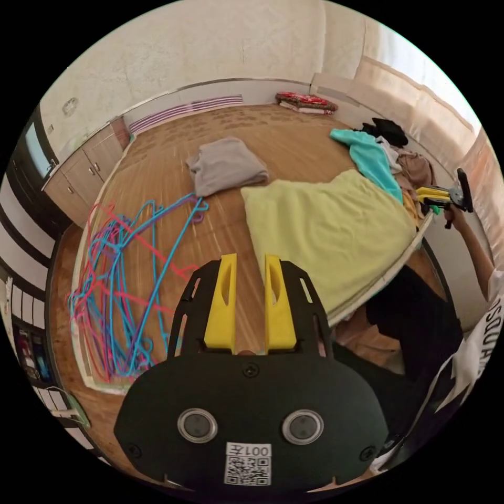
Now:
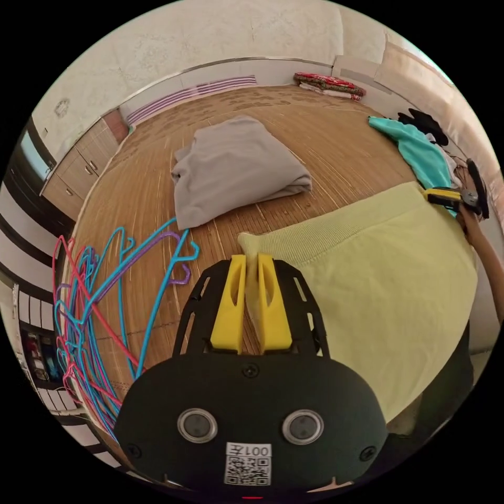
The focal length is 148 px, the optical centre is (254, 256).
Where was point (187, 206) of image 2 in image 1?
[201, 186]
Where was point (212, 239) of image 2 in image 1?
[215, 202]
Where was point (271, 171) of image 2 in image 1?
[246, 169]
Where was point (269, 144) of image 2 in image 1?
[246, 156]
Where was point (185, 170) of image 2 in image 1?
[199, 168]
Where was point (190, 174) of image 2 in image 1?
[202, 170]
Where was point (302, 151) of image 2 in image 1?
[267, 160]
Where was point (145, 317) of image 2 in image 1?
[171, 242]
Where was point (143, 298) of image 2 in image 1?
[170, 233]
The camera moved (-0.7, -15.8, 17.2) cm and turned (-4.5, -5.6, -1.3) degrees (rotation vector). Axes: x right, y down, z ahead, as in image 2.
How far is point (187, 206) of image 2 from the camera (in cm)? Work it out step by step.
Same point in image 1: (201, 186)
Lens distortion: too large to triangulate
Depth by eye ≈ 20.5 cm
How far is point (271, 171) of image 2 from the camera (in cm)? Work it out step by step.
Same point in image 1: (246, 169)
Lens distortion: too large to triangulate
Depth by eye ≈ 20.3 cm
